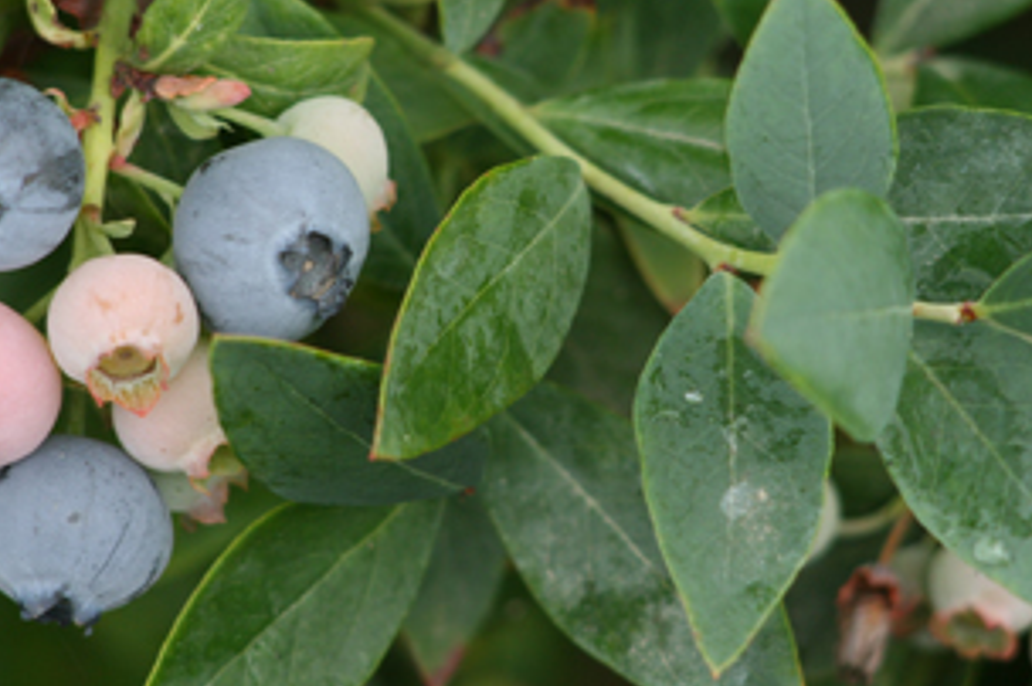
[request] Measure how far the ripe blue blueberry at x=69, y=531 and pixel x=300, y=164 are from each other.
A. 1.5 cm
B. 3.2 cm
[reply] B
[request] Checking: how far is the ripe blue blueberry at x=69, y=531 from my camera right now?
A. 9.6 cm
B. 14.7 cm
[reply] B
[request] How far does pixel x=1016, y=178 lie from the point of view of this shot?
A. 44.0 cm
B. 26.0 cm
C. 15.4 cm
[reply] C
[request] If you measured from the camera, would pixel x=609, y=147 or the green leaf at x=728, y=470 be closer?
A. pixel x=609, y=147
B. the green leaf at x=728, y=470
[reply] B
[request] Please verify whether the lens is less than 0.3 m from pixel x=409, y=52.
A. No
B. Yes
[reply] B
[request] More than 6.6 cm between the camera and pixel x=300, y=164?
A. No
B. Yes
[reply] B
